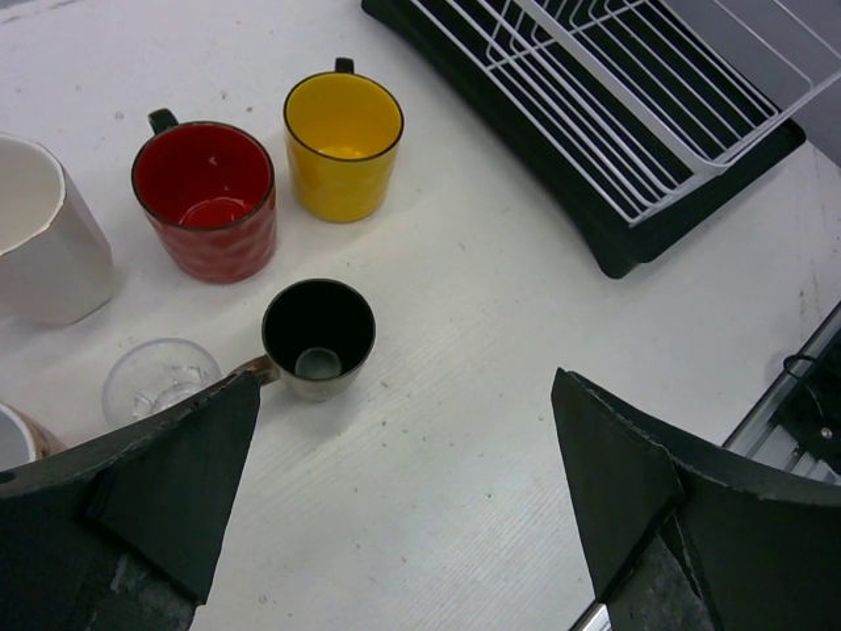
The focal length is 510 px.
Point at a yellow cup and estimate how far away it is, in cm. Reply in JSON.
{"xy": [343, 118], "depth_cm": 42.2}
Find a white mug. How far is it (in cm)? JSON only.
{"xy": [57, 268], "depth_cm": 29.8}
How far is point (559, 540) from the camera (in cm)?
36.7
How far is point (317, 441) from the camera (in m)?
0.363
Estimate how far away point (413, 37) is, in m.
0.510
